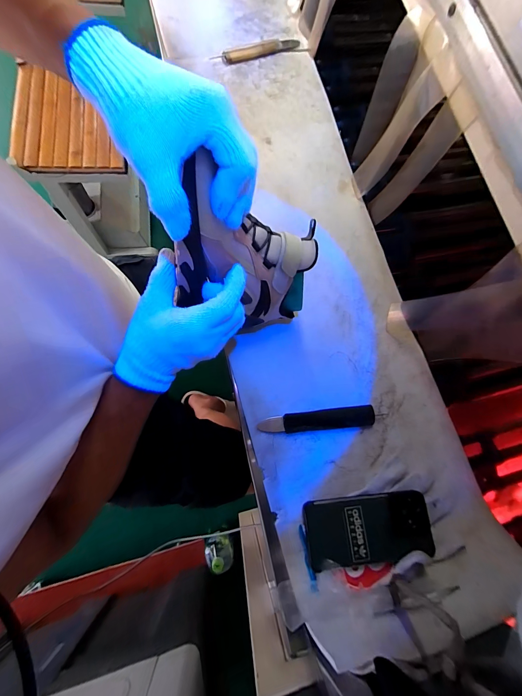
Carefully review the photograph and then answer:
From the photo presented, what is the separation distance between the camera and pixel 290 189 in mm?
519

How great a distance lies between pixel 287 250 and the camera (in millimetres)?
355

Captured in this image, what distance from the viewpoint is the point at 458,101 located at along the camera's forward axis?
33.0 centimetres

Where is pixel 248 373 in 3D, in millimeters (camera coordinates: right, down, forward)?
(-19, 37, 433)

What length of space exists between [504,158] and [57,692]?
1.01 m

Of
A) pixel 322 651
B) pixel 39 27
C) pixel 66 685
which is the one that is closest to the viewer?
pixel 39 27

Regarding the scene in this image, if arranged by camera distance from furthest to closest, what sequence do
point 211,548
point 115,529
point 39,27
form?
point 115,529, point 211,548, point 39,27

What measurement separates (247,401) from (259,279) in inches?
6.80

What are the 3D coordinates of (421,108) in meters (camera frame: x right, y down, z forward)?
(0.206, -0.308, 0.376)

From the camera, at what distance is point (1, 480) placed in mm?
207

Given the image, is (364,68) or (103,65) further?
(364,68)

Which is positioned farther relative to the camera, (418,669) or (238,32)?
(238,32)

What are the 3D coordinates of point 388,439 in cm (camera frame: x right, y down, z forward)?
(18.6, 13.3, 42.7)

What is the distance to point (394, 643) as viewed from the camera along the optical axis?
1.015ft

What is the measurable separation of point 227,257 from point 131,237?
34.97 inches

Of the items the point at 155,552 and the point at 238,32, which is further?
the point at 155,552

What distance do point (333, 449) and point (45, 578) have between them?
1035 mm

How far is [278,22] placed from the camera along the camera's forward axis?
60.9cm

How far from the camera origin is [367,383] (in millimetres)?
446

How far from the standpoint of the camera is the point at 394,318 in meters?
0.47

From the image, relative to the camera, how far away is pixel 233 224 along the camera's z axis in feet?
0.97

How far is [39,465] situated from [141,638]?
63.0 cm

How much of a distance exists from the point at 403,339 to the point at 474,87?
304 millimetres
